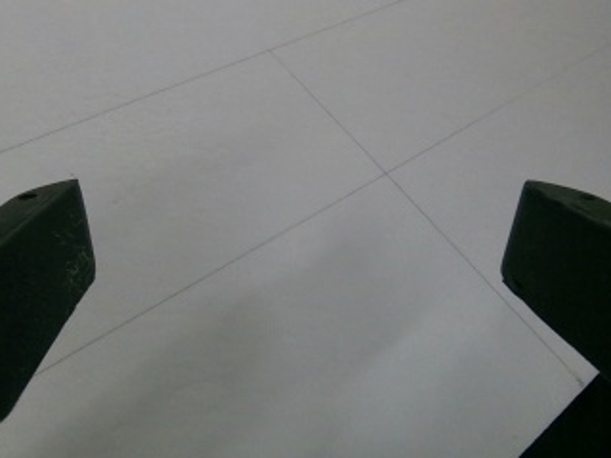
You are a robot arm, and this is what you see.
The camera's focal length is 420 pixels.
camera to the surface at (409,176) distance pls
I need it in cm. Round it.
19 cm.
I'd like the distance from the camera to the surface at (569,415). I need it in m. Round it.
0.15 m.
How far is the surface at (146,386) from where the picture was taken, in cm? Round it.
13 cm.
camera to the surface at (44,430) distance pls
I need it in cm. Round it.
12 cm.
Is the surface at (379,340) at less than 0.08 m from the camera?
Nope.
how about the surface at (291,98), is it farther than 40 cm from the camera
Nope.
